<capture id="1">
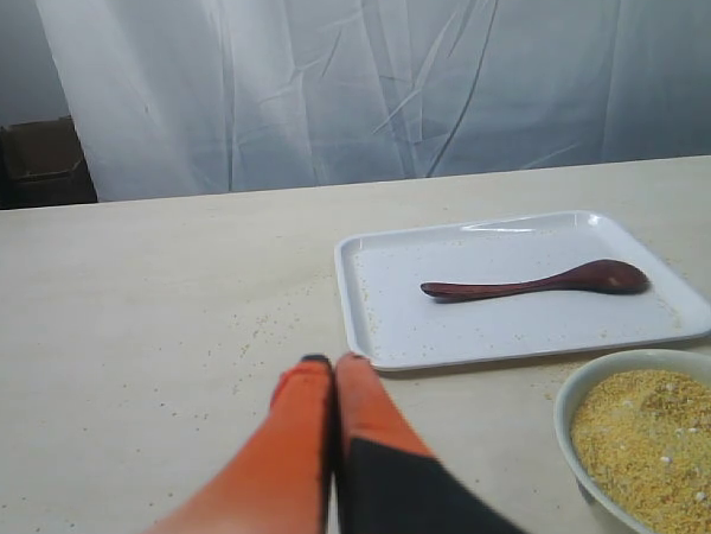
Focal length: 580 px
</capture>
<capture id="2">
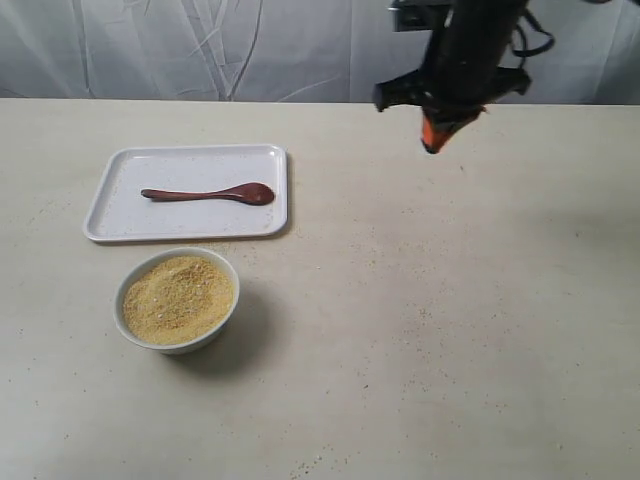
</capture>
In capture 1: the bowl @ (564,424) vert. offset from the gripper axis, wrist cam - Down 134 millimetres.
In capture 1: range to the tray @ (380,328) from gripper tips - 351 millimetres.
